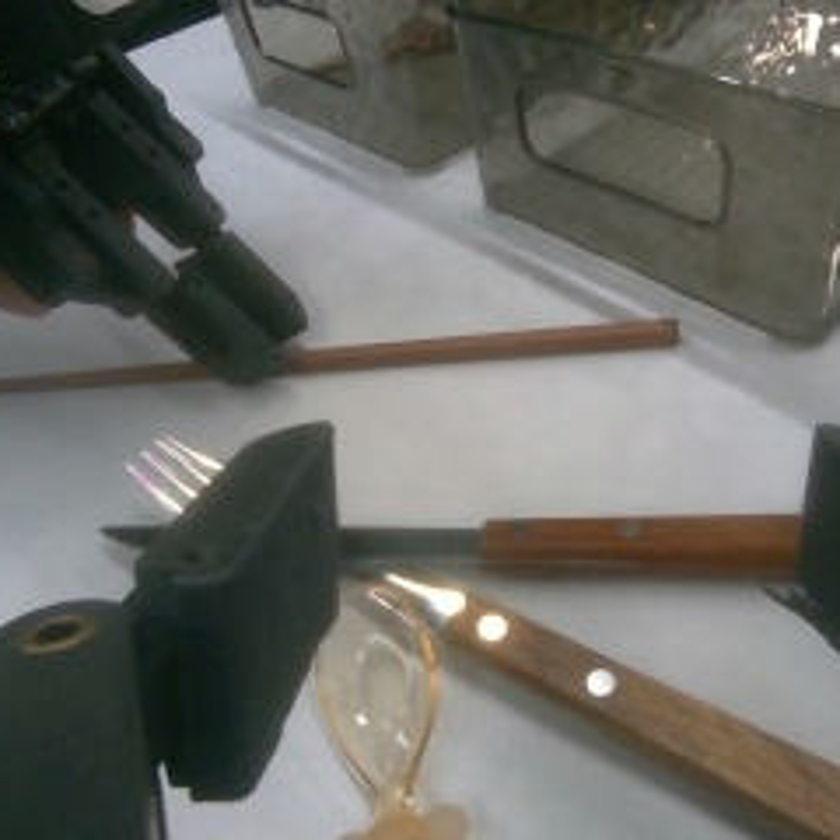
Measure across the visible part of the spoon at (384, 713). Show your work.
Real size ≈ 2.6 cm
Edge pixels: (326, 724), (437, 704)
Size in the image = sqrt((437 - 326)^2 + (724 - 704)^2) = 113 px
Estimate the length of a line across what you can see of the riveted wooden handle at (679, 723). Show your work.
Real size ≈ 1.4 cm
Edge pixels: (661, 762), (691, 699)
Size in the image = sqrt((691 - 661)^2 + (762 - 699)^2) = 70 px
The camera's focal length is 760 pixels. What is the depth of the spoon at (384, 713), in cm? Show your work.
Distance = focal length * real size / size in the image = 760 * 2.6 / 113 = 17.5 cm
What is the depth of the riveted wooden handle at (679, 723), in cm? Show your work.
Distance = focal length * real size / size in the image = 760 * 1.4 / 70 = 15.2 cm
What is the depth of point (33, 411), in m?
0.263
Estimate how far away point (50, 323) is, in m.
0.297
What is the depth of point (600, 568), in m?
0.193
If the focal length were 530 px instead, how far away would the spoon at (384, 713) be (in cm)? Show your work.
Distance = focal length * real size / size in the image = 530 * 2.6 / 113 = 12.2 cm
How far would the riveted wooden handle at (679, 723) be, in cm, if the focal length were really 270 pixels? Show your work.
Distance = focal length * real size / size in the image = 270 * 1.4 / 70 = 5.4 cm
